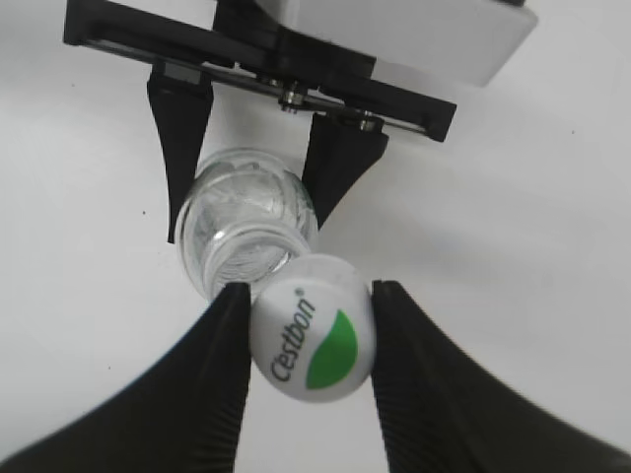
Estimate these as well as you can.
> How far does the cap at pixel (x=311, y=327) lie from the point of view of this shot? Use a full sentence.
The cap at pixel (x=311, y=327) is at a depth of 0.110 meters.
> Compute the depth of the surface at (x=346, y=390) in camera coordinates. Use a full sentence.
Measured from the camera, the surface at (x=346, y=390) is 0.112 meters away.
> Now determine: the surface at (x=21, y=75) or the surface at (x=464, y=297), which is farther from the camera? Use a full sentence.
Of the surface at (x=21, y=75) and the surface at (x=464, y=297), the one farther from the camera is the surface at (x=464, y=297).
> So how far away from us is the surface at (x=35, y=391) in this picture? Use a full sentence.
Along the camera's viewing axis, the surface at (x=35, y=391) is 0.292 meters out.
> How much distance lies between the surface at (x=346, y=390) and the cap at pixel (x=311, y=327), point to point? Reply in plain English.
Straight-line distance, the surface at (x=346, y=390) to the cap at pixel (x=311, y=327): 0.017 meters.
